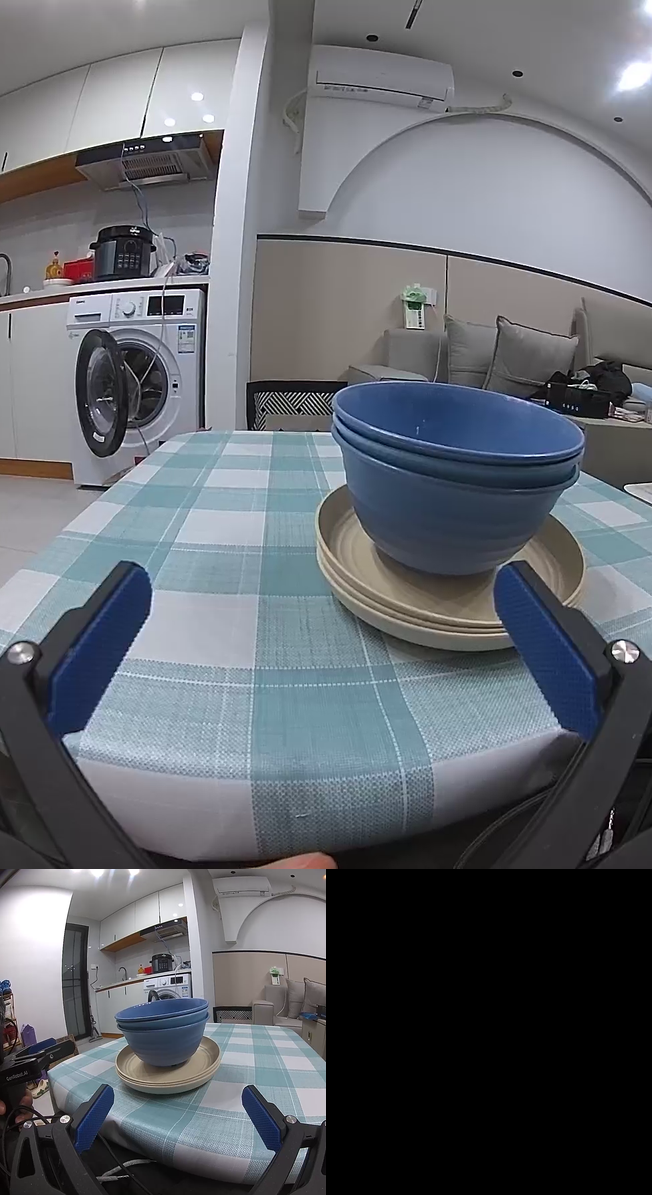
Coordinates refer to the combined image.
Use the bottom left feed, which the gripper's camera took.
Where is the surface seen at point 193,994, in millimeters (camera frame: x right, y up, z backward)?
(324, 405, -1636)

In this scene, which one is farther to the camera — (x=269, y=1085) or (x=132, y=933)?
(x=132, y=933)

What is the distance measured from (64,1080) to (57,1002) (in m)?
1.65

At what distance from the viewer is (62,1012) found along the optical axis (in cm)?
153.2

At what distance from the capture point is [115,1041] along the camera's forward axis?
1.747ft

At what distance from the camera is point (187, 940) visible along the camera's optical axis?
2068 mm

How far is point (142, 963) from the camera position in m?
2.54

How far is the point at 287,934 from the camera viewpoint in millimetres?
1251

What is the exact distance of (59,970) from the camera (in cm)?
141.5

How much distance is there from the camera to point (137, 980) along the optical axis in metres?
2.04

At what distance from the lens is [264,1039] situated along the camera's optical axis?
1.370 feet

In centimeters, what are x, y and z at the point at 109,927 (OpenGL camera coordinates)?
(-104.0, 194.9, -229.5)

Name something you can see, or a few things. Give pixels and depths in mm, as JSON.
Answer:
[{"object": "cushioned sofa", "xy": [297, 1004], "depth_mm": 1178}]

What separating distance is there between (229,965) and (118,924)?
78.64 inches

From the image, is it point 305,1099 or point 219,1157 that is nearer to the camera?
point 219,1157

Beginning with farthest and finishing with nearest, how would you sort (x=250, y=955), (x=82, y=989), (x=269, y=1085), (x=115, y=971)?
(x=115, y=971) > (x=82, y=989) > (x=250, y=955) > (x=269, y=1085)

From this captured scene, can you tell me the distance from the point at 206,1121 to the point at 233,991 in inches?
80.02

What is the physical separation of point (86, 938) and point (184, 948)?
5.883 ft
